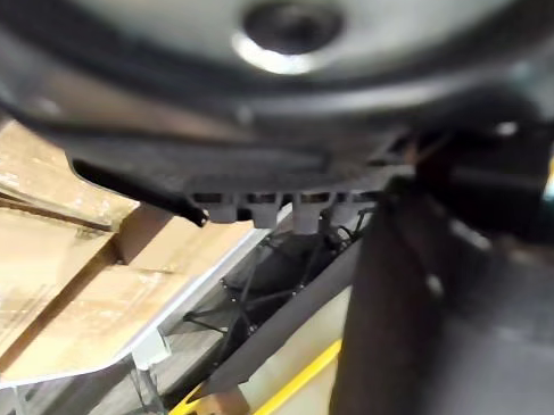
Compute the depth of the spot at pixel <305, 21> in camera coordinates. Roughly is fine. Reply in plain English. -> The spot at pixel <305, 21> has a depth from the camera of 0.04 meters.
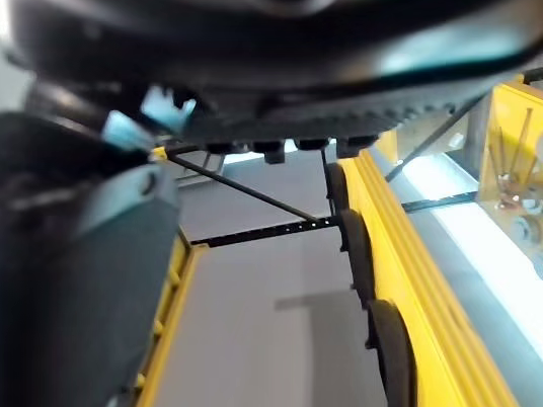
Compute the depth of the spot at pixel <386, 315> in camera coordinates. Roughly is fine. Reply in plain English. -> The spot at pixel <386, 315> has a depth from the camera of 0.48 meters.
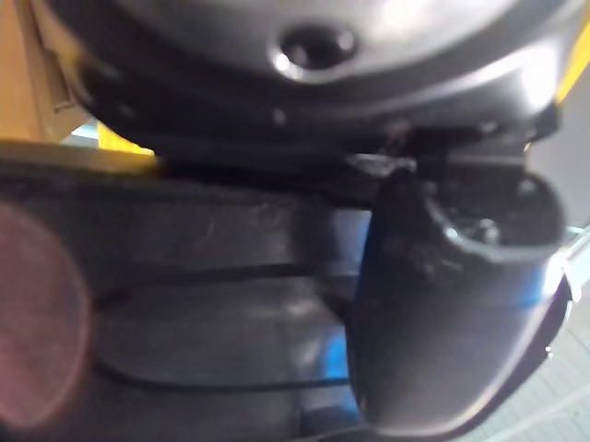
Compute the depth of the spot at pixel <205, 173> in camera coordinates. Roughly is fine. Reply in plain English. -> The spot at pixel <205, 173> has a depth from the camera of 0.06 meters.
